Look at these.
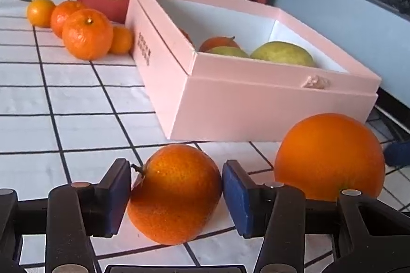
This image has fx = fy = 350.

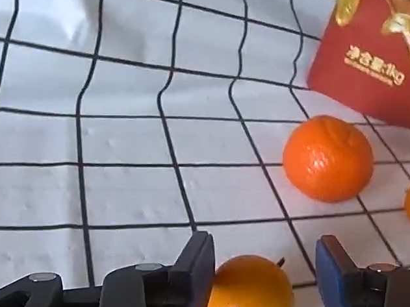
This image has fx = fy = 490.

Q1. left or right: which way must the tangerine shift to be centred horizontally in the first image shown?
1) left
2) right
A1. 2

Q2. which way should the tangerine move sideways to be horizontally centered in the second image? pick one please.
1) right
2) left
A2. 2

